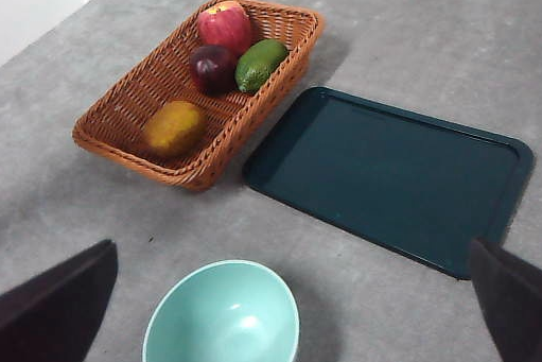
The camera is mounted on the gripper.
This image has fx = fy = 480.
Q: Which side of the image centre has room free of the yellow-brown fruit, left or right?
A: Right
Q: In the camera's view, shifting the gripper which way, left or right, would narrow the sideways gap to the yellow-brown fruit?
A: Left
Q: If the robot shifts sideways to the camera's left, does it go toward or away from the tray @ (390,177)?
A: Away from
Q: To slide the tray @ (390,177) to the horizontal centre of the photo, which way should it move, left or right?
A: Left
